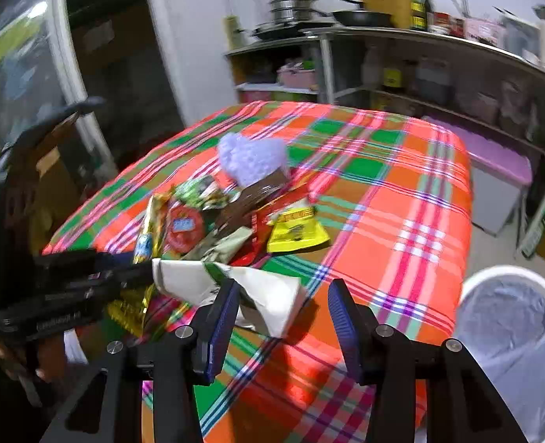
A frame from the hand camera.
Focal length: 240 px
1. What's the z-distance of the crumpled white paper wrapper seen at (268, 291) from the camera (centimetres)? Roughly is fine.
around 14 cm
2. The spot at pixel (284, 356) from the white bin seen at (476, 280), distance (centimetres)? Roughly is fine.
around 22 cm
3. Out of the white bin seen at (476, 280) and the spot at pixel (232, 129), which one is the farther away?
the spot at pixel (232, 129)
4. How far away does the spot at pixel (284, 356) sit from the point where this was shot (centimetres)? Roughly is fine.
around 14 cm
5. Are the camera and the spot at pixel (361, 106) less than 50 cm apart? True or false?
false
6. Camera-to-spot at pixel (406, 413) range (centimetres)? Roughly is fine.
around 4 cm
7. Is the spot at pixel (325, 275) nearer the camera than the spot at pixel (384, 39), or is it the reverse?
the spot at pixel (325, 275)
